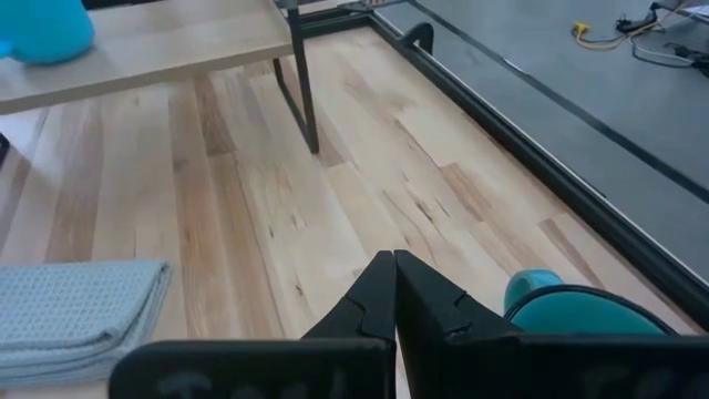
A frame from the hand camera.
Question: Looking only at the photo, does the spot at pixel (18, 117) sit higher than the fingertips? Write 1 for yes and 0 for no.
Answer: 1

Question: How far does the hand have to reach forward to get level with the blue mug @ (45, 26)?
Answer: approx. 0.262 m

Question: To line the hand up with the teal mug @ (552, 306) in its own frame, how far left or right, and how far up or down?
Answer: right 0.111 m, down 0.084 m

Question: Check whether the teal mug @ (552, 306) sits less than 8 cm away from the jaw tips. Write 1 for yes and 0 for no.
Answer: 0

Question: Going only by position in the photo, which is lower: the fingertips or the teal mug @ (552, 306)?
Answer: the teal mug @ (552, 306)

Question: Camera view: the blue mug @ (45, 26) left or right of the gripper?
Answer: left

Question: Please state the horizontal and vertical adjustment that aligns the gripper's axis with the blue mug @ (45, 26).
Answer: left 0.293 m, up 0.090 m

